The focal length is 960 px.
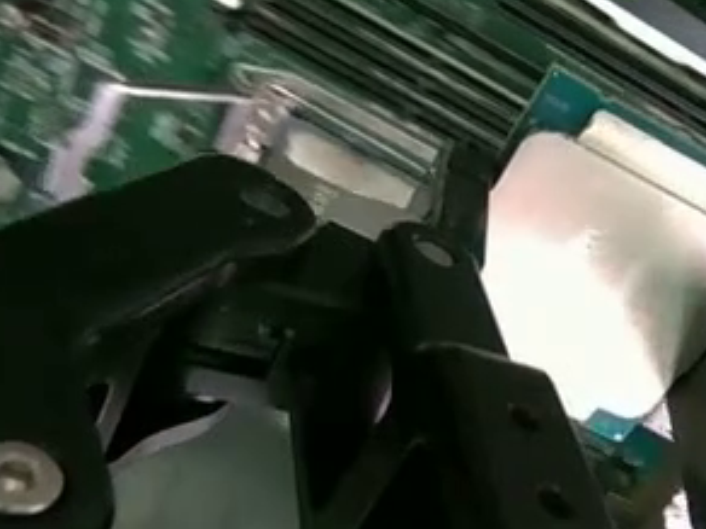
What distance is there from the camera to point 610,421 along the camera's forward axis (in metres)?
0.151

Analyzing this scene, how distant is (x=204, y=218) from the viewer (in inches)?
4.24

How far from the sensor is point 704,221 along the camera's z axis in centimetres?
14.1

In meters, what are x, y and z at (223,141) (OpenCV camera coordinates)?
(-0.043, -0.041, 0.340)

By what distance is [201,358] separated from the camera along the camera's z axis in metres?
0.109

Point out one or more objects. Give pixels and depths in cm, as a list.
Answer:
- cpu [617,283]: 14.3 cm

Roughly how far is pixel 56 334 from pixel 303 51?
25.8cm

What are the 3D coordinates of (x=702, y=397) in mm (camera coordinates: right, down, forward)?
(54, 20, 141)

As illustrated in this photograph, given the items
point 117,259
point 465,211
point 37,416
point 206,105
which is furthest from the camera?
point 206,105

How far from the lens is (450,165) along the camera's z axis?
145 millimetres

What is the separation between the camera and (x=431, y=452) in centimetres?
8.5

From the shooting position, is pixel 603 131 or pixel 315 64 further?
pixel 315 64

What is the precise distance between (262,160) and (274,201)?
0.776ft

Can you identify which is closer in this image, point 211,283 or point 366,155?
point 211,283

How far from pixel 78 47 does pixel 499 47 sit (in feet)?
0.466

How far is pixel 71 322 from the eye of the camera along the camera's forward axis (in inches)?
3.40

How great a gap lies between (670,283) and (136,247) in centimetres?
8.2

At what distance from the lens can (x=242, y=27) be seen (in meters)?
0.331
